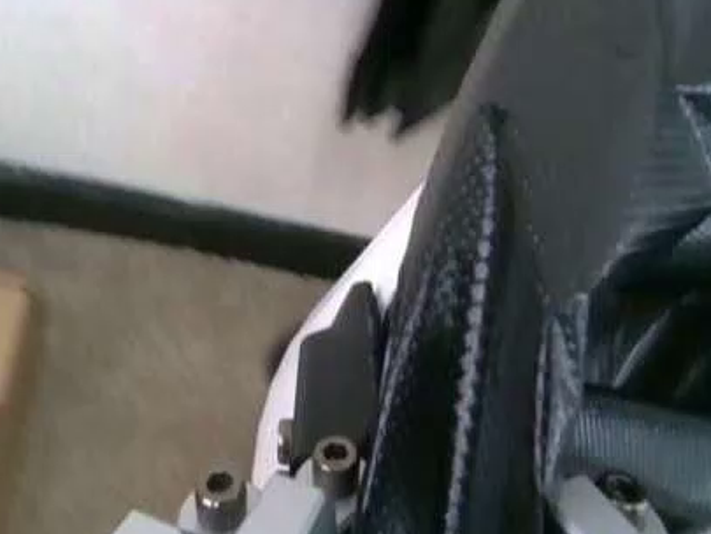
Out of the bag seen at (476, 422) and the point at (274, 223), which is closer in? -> The bag seen at (476, 422) is closest.
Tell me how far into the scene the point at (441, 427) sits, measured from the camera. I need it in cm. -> Roughly 8.1 cm from the viewpoint.
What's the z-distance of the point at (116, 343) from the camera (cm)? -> The camera is 46.3 cm from the point at (116, 343).
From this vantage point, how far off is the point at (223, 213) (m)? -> Roughly 0.477 m from the viewpoint.
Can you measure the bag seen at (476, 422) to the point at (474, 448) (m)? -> About 0.003 m, straight-line.
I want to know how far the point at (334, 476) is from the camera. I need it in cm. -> The camera is 9.2 cm from the point at (334, 476).
